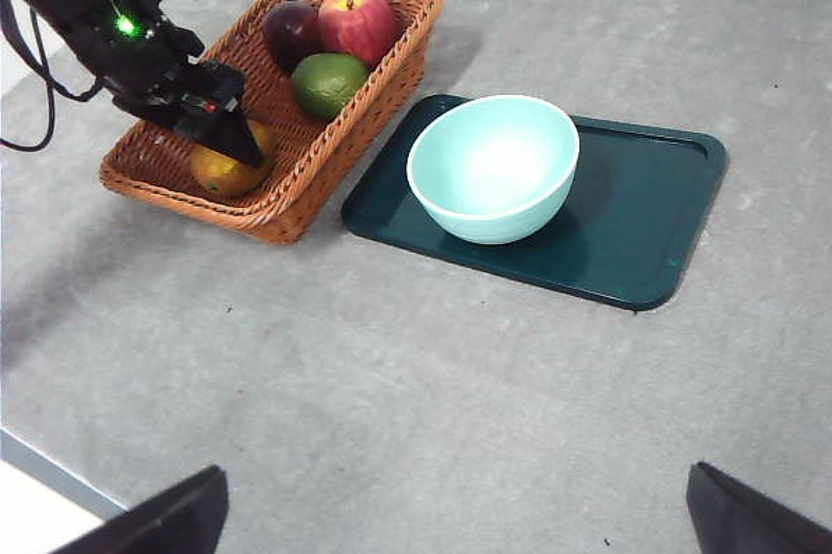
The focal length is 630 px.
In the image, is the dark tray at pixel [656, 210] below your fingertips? no
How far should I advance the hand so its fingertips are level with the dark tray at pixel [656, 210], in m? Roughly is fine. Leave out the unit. 0.35
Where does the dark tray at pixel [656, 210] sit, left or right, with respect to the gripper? right
